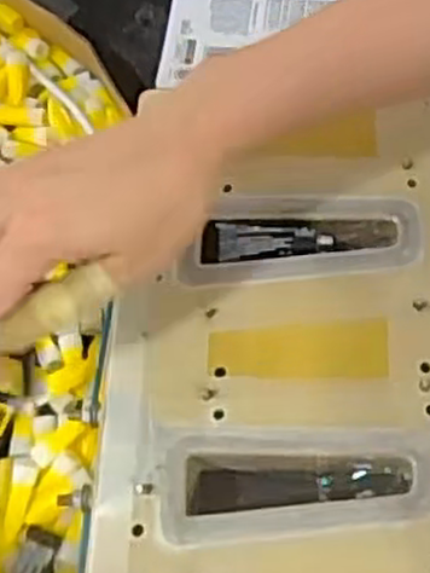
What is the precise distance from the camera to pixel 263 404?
0.40 m

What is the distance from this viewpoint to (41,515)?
0.42m

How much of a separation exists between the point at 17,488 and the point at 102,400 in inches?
2.04

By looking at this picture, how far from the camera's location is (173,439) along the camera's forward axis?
395mm

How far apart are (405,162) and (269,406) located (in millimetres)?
134

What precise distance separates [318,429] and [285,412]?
0.02m

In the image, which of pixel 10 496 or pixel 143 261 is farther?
pixel 10 496

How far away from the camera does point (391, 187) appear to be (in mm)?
425

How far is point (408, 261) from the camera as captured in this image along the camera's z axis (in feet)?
1.34

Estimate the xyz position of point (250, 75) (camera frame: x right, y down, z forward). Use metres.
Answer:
(0.014, -0.084, 0.351)

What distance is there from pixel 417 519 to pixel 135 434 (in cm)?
12.1

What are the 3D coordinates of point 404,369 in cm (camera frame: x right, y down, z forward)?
(8.3, 3.6, 39.3)

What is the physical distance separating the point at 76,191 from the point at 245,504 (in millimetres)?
145

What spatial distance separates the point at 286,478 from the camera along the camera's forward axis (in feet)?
1.27

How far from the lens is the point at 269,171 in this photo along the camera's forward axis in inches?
16.93

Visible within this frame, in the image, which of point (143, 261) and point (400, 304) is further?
point (400, 304)

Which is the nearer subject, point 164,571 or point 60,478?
point 164,571

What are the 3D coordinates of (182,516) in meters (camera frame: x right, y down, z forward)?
(-0.012, 0.091, 0.383)

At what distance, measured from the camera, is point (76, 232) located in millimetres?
345

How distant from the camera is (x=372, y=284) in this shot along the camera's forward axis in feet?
1.34
